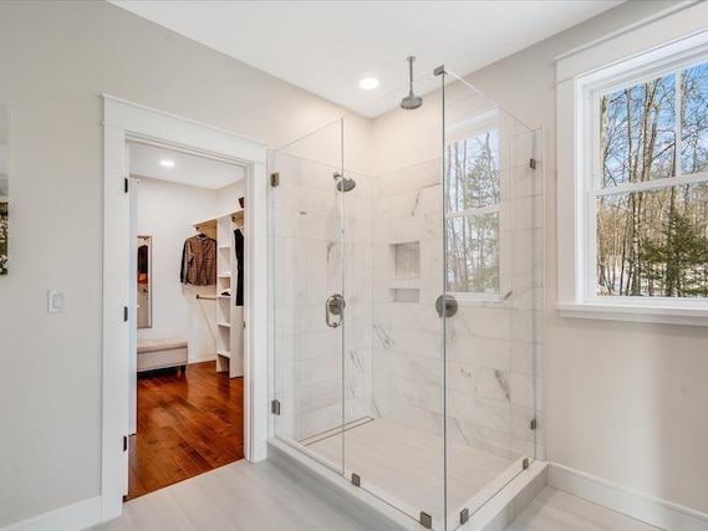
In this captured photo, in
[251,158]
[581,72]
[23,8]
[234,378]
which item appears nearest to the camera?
[23,8]

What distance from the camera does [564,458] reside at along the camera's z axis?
2.23 metres

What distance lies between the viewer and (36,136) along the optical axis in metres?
1.75

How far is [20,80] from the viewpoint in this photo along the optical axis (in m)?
1.72

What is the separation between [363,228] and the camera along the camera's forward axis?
2.93 m

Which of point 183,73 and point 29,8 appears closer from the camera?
point 29,8

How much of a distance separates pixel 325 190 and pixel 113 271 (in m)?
1.43

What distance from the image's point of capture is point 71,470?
1829 mm

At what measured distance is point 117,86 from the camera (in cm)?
201

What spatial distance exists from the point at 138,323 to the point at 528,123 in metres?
4.98

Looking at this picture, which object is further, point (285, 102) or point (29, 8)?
point (285, 102)

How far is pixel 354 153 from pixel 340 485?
2.45 meters

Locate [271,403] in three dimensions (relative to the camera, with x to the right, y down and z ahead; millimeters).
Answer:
(-587, 983, 2657)

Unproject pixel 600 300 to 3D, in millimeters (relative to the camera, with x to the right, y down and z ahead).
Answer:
(1419, 201, 2206)

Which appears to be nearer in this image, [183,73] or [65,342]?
[65,342]

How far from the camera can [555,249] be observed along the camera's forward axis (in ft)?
7.49

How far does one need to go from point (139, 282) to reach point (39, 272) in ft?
11.7

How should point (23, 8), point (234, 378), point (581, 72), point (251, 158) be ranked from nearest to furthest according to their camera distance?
point (23, 8), point (581, 72), point (251, 158), point (234, 378)

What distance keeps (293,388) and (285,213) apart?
127cm

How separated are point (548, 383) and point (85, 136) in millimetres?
2937

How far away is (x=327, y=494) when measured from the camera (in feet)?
6.79

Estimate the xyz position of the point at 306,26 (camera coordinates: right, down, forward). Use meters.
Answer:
(-0.28, -1.40, 2.19)

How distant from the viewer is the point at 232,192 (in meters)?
5.35
